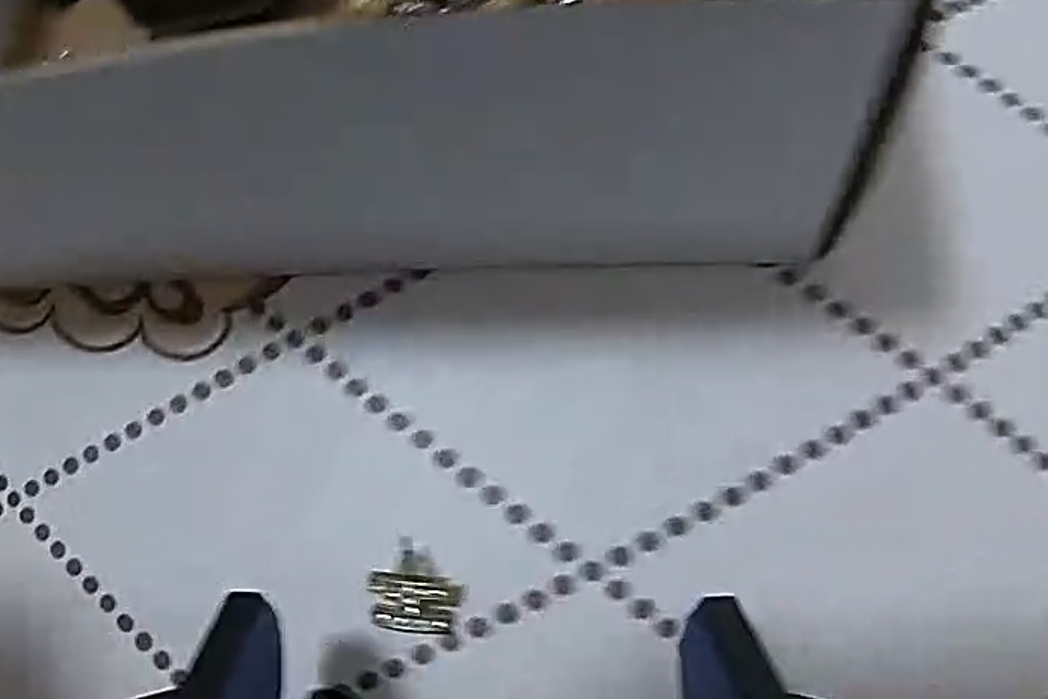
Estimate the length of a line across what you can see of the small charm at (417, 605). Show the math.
Real size: about 1.5 cm
Edges: (377, 570), (449, 633)
Size in the image = sqrt((449 - 377)^2 + (633 - 570)^2) = 96 px
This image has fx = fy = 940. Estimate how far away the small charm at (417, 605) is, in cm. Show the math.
Distance = focal length * real size / size in the image = 940 * 1.5 / 96 = 14.7 cm
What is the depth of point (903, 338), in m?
0.140
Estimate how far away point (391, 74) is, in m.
0.098
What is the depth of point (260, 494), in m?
0.151
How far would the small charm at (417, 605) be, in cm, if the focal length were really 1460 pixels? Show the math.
Distance = focal length * real size / size in the image = 1460 * 1.5 / 96 = 22.8 cm
